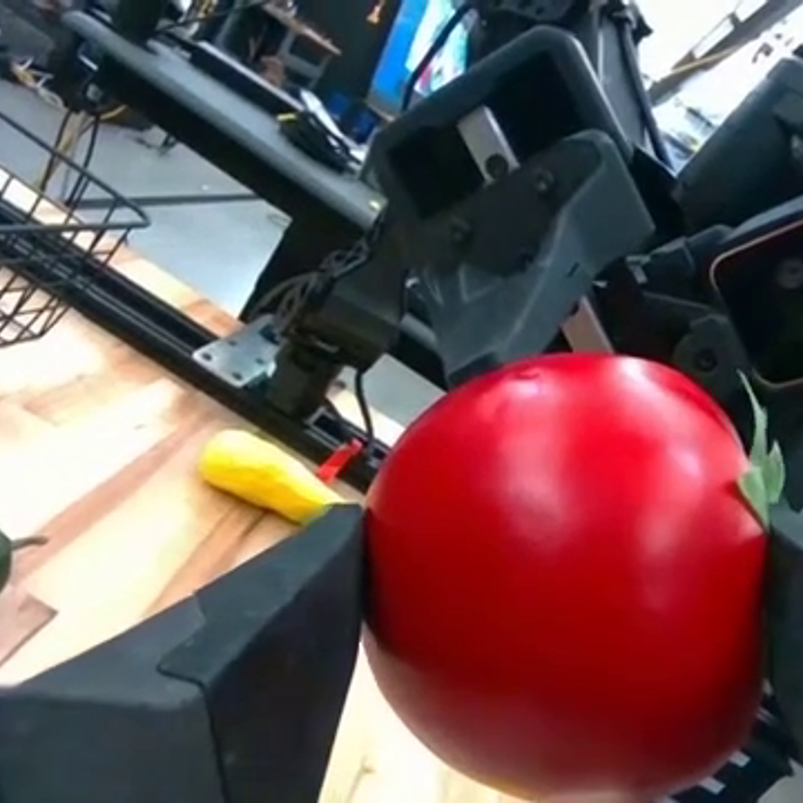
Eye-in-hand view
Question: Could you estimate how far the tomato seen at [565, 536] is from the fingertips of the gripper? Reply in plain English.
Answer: Measured from the fingertips, the tomato seen at [565, 536] is 2.3 cm away.

